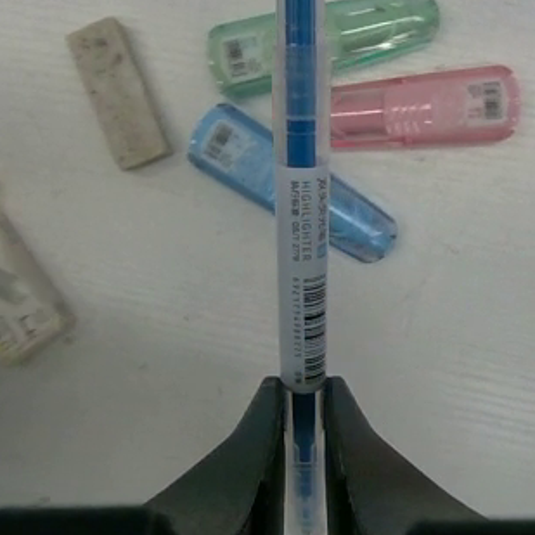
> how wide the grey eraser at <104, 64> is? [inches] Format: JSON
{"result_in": 0.8}
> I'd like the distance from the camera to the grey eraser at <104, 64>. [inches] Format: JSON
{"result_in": 10.0}
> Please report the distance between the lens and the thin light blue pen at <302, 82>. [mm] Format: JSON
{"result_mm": 115}
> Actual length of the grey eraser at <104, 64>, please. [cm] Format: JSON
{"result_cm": 5.5}
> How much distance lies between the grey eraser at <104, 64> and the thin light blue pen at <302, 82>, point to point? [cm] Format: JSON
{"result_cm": 16.6}
